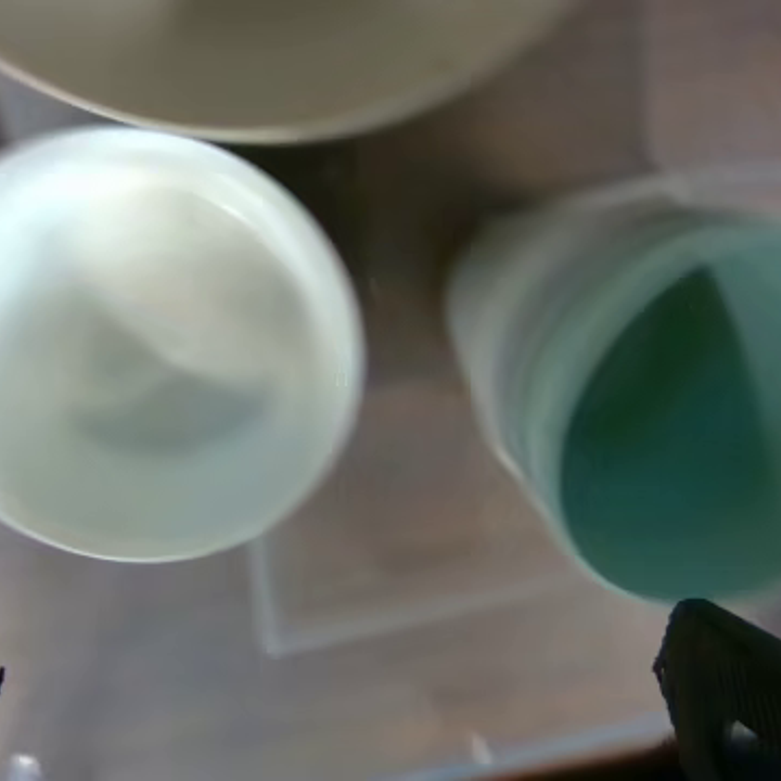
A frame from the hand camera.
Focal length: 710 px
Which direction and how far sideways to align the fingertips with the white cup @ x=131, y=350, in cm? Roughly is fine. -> left 6 cm
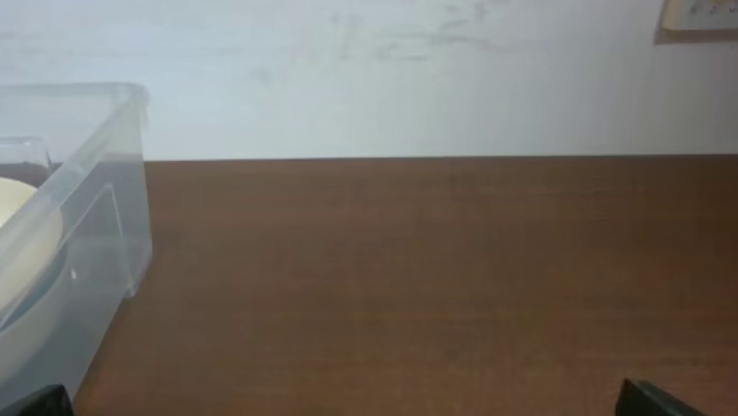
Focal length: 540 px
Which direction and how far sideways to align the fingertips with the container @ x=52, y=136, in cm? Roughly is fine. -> left 22 cm
